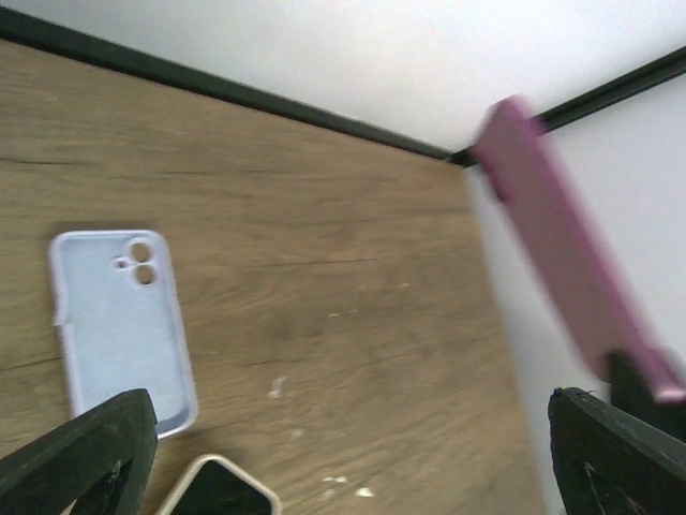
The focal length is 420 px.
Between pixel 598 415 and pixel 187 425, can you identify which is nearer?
pixel 598 415

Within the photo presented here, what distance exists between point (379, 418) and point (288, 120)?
353 millimetres

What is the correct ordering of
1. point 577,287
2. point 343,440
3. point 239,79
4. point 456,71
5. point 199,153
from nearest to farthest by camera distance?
point 577,287 < point 199,153 < point 343,440 < point 239,79 < point 456,71

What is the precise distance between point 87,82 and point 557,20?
1.591 feet

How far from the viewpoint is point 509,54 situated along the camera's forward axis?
520 mm

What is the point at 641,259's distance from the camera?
2.138ft

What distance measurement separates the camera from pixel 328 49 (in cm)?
44.1

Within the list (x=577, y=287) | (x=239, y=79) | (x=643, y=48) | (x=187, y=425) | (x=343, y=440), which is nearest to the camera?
(x=577, y=287)

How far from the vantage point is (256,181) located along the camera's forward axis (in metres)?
0.425

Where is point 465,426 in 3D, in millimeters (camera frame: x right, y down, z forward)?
(165, 230, 582)

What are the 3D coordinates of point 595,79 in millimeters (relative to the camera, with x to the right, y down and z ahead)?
(382, -279, 640)

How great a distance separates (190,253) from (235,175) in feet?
0.318

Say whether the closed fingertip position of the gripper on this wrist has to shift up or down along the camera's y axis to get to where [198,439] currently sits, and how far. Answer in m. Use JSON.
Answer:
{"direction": "down", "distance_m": 0.102}

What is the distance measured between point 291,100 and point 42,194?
31.1cm

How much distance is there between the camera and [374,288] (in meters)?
0.515

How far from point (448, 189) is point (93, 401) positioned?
60.4 cm

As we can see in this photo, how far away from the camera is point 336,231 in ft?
1.609

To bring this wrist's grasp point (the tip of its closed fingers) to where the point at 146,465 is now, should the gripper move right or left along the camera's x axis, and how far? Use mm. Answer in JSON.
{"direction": "left", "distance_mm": 45}

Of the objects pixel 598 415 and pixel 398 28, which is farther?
pixel 398 28

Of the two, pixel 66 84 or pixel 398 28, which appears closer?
pixel 66 84

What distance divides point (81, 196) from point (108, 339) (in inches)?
4.16

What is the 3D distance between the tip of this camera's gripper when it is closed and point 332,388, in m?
0.348

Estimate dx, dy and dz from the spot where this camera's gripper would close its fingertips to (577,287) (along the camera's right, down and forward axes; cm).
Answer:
(10.4, -2.3, 9.4)

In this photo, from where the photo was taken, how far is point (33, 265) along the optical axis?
0.272m

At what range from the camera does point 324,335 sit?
0.438 m

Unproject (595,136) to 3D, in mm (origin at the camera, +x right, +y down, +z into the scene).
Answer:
(412, -207, 691)

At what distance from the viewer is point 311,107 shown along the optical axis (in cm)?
54.2
